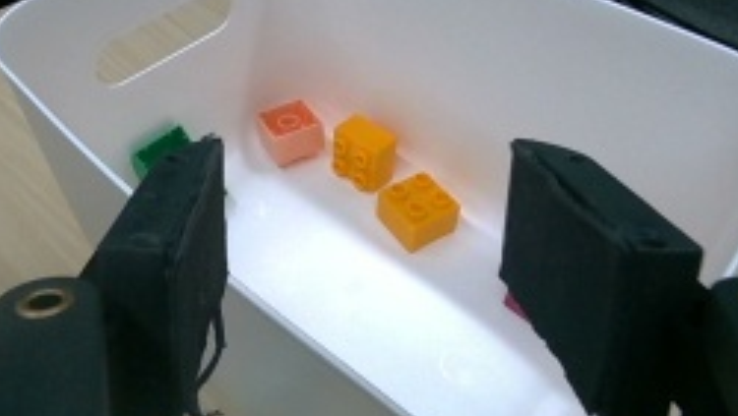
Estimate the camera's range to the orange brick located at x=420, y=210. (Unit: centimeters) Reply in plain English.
The camera is 33.2 cm from the orange brick located at x=420, y=210.
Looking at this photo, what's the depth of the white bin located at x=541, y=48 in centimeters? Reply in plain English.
Roughly 27.8 cm from the viewpoint.
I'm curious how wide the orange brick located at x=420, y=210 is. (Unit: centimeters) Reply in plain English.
I'd put it at 3.5 cm.
